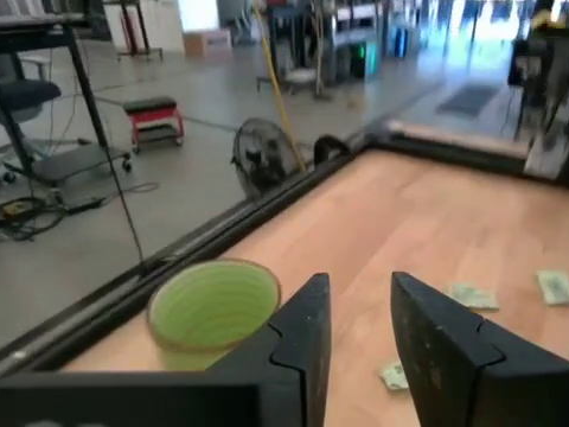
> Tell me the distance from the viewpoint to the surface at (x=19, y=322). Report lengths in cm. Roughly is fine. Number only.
165
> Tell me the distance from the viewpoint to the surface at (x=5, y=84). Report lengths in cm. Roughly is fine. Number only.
253
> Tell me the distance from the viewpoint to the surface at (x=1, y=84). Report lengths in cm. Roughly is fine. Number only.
250
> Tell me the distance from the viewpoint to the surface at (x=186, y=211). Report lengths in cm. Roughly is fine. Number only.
236
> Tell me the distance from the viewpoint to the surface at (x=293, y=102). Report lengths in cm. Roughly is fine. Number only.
438
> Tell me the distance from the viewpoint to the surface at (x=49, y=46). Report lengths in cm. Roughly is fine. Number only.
235
